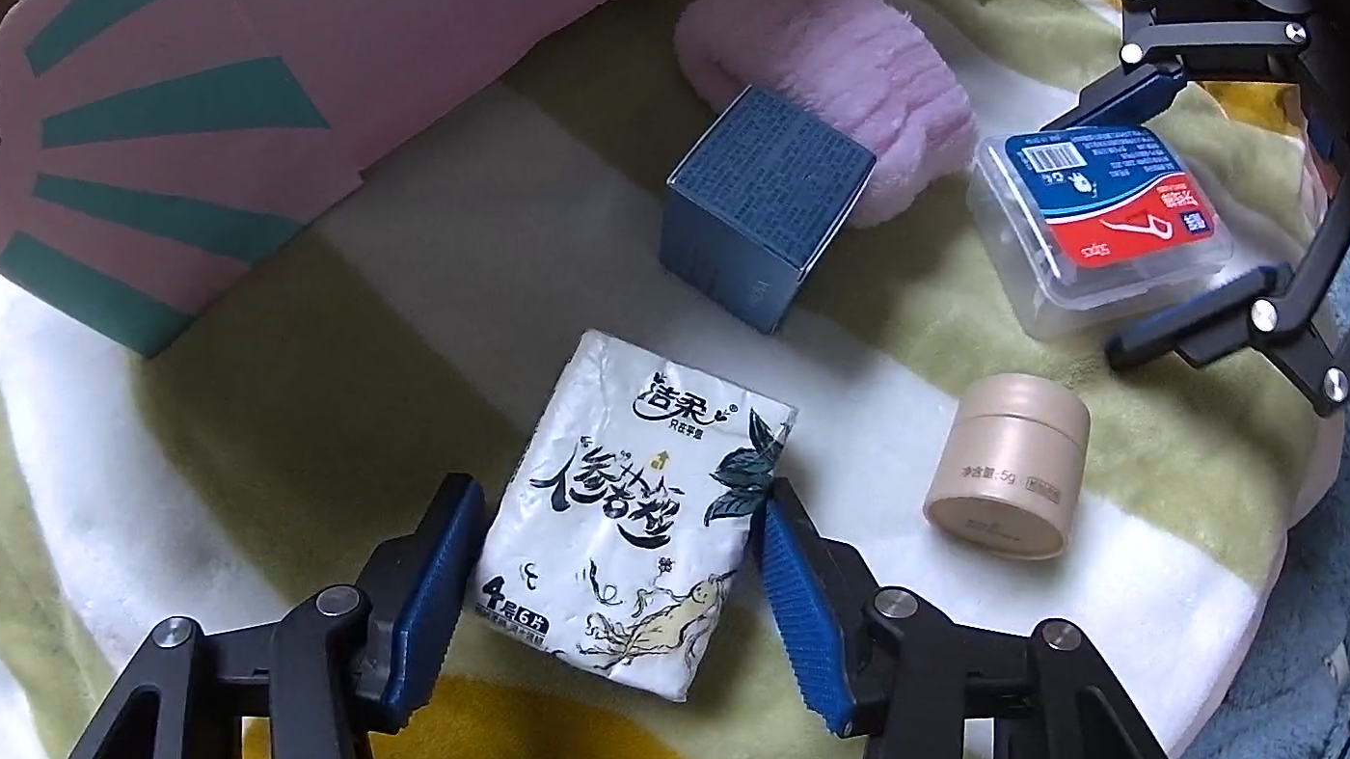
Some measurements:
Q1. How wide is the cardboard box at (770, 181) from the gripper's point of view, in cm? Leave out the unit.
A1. 3.4

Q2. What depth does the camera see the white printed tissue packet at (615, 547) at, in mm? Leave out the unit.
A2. 101

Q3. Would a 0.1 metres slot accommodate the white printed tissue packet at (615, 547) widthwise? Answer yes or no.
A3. yes

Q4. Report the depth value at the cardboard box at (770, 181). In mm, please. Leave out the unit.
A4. 117

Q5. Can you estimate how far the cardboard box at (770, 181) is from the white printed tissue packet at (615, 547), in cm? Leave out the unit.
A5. 7.8

